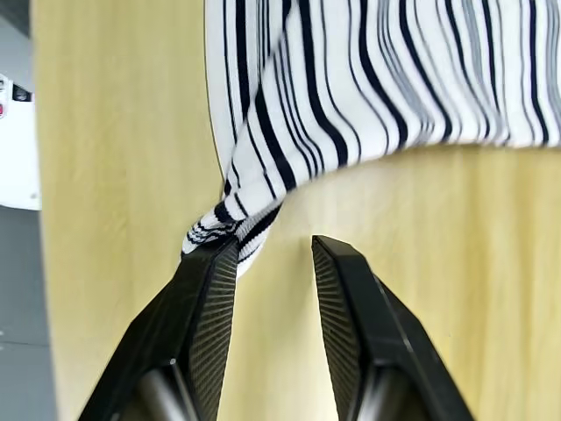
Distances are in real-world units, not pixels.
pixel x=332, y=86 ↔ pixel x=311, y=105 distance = 1 cm
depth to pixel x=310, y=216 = 11 cm
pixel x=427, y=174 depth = 12 cm
